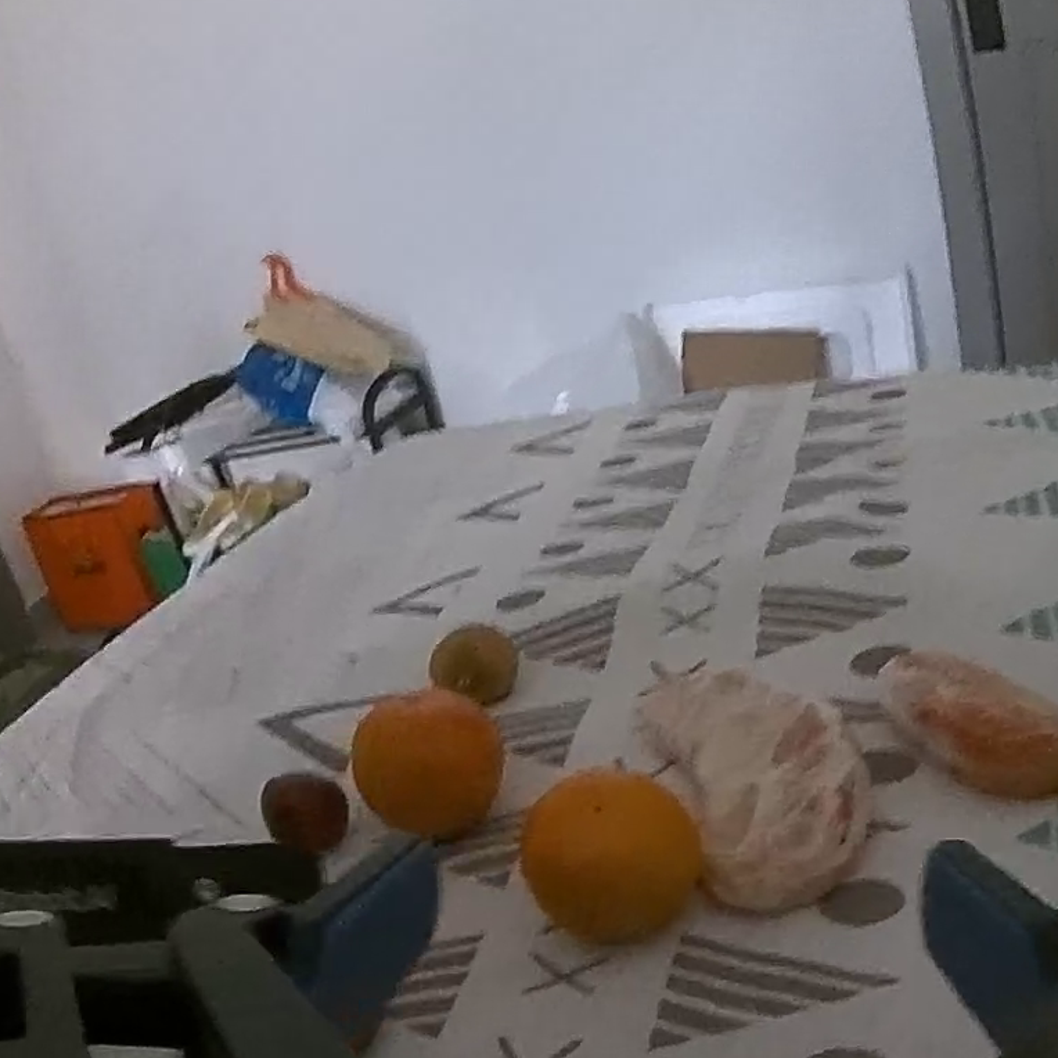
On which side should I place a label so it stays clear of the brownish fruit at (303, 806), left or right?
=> right
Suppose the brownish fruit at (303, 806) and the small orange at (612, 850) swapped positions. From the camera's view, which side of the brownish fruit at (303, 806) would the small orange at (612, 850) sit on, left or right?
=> left
